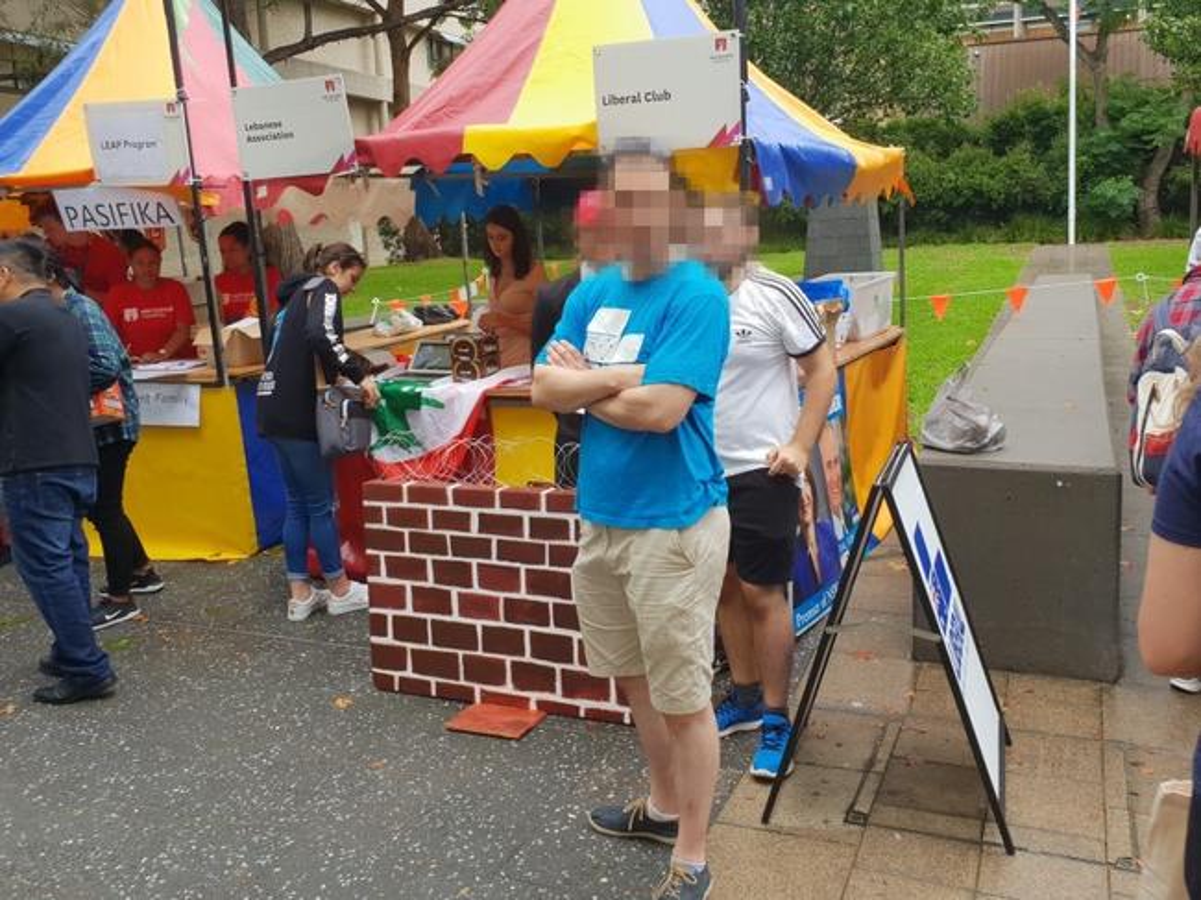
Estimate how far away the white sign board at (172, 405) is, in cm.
614.5
